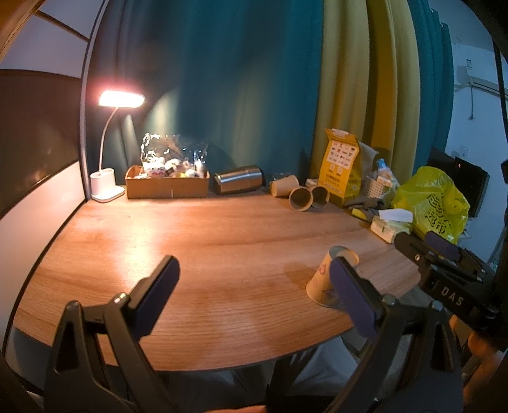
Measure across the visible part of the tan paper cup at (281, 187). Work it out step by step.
Actual span ≈ 10.4 cm
Edge pixels: (270, 191), (298, 182)
Apparent span = √((298 − 270)² + (191 − 182)²) = 29 px
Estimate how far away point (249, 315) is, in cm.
24.6
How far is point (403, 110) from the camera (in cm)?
63.8
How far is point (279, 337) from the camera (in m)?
0.22
